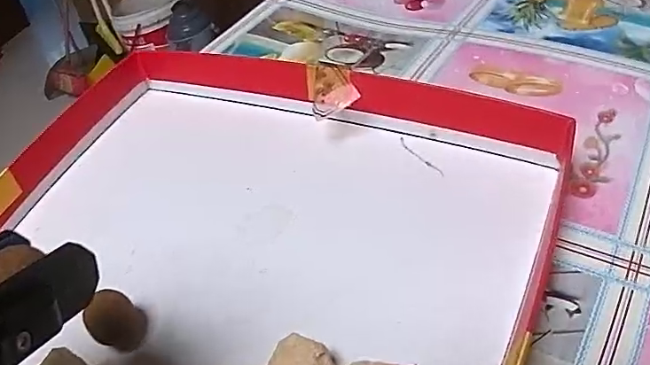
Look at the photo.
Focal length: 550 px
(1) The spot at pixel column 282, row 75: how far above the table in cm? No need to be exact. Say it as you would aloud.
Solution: two centimetres
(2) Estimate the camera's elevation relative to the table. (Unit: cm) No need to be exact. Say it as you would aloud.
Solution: seventeen centimetres
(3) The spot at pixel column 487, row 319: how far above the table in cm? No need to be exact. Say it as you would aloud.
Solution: zero centimetres
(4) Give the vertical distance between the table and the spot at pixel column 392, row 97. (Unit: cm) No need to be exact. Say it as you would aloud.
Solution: two centimetres
